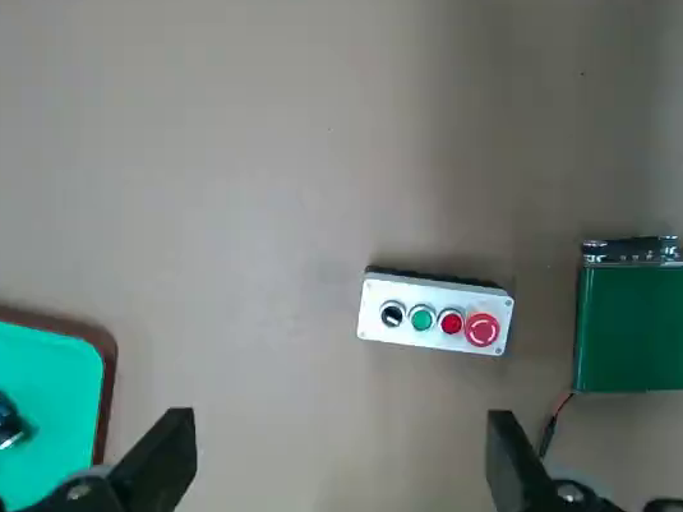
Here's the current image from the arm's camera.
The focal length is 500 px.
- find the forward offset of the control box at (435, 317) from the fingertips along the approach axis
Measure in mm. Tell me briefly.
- Close to 394 mm.
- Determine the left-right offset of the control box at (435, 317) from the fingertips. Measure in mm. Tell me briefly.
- From here, 74 mm to the right.
